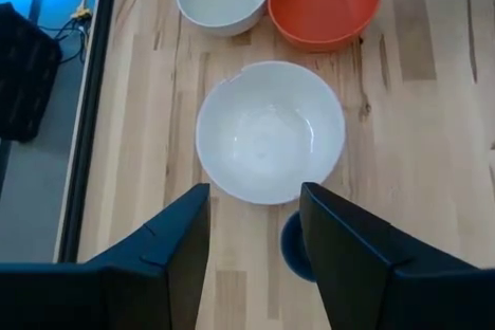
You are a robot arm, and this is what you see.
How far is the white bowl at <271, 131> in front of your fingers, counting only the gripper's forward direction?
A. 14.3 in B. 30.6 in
A
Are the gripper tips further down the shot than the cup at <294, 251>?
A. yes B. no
B
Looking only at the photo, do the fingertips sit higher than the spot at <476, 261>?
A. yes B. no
A
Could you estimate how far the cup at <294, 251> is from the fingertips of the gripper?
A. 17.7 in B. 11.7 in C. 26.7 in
B
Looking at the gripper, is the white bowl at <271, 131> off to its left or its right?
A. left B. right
B
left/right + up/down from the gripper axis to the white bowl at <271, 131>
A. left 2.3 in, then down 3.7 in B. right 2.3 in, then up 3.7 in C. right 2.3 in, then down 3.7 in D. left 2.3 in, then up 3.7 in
C
